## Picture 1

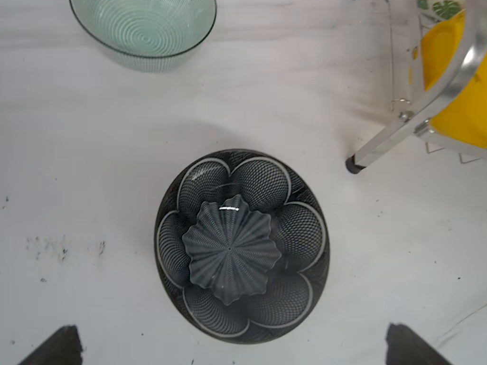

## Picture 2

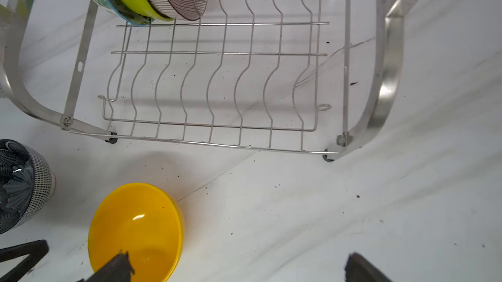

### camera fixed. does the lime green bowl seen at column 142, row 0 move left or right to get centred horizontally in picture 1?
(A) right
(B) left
A

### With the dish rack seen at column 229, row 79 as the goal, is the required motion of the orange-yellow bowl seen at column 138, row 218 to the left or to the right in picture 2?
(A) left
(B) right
B

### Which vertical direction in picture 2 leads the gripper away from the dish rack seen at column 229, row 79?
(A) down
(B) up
A

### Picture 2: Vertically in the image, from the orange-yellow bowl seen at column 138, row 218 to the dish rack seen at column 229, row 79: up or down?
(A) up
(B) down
A

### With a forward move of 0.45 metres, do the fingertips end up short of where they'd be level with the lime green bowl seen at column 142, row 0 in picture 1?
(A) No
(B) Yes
A

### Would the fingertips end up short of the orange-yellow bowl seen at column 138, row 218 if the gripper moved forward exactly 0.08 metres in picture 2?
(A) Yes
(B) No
A

